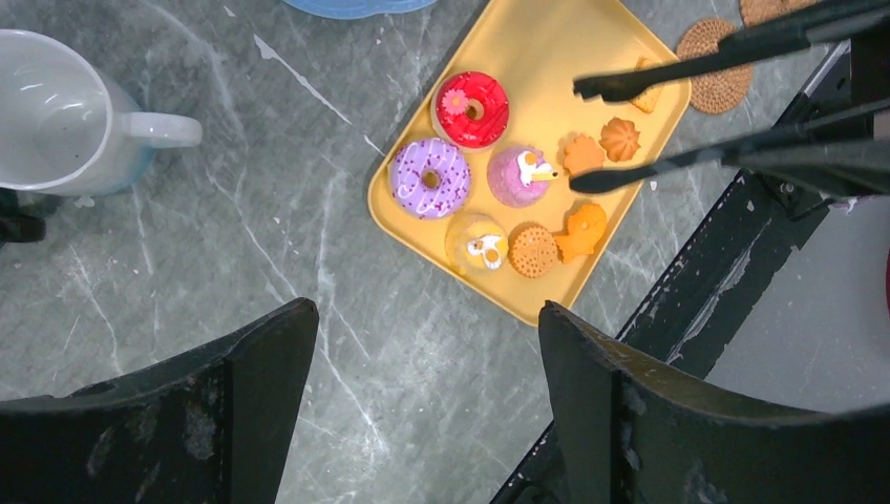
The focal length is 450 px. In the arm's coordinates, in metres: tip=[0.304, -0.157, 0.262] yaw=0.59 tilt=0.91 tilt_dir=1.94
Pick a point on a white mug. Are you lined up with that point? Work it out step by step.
White mug: pixel (79, 135)
Going straight down, the gripper lands at: (361, 271)
Error right in the picture ≈ -0.205 m
Error up in the picture ≈ 0.100 m
Picture right, in the arm's axes = (cos(yaw), sin(yaw)) = (cos(0.59), sin(0.59)) = (0.831, 0.556)
Picture up, in the arm's axes = (-sin(yaw), cos(yaw)) = (-0.556, 0.831)
Move = error right · picture right + error up · picture up = -0.205 · (0.831, 0.556) + 0.100 · (-0.556, 0.831) = (-0.226, -0.031) m
Target = tip + move = (0.304, -0.157) + (-0.226, -0.031) = (0.078, -0.188) m
Distance to move = √((-0.226)² + (-0.031)²) = 0.228 m
Lined up (within 0.02 m)? 0.228 ≥ 0.02, so no
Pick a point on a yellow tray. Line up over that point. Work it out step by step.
Yellow tray: pixel (538, 42)
Going straight down, the gripper lands at: (361, 271)
Error right in the picture ≈ 0.162 m
Error up in the picture ≈ 0.214 m
Picture right, in the arm's axes = (cos(yaw), sin(yaw)) = (cos(0.59), sin(0.59)) = (0.831, 0.556)
Picture up, in the arm's axes = (-sin(yaw), cos(yaw)) = (-0.556, 0.831)
Move = error right · picture right + error up · picture up = 0.162 · (0.831, 0.556) + 0.214 · (-0.556, 0.831) = (0.016, 0.268) m
Target = tip + move = (0.304, -0.157) + (0.016, 0.268) = (0.320, 0.111) m
Distance to move = √(0.016² + 0.268²) = 0.268 m
Lined up already (within 0.02 m)? 0.268 ≥ 0.02, so no
